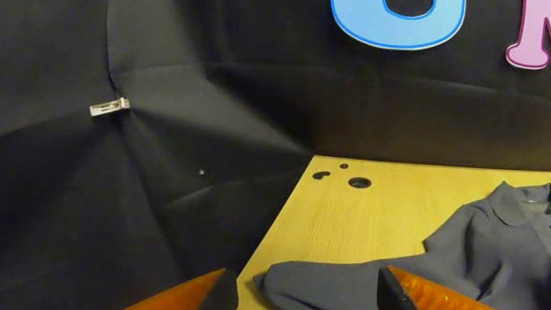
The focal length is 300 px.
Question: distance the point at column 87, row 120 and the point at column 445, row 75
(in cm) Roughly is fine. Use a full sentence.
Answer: The 3D distance between the point at column 87, row 120 and the point at column 445, row 75 comes to 28 centimeters.

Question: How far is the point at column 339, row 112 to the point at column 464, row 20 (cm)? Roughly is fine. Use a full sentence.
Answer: Going straight from the point at column 339, row 112 to the point at column 464, row 20 covers 13 centimeters.

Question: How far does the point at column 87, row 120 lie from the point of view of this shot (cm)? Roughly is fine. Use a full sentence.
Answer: The distance from the camera to the point at column 87, row 120 comes out to 21 centimeters.

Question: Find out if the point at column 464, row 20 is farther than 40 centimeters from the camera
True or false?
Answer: false

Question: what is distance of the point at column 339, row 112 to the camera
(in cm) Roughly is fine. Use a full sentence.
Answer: The distance from the camera to the point at column 339, row 112 comes out to 24 centimeters.

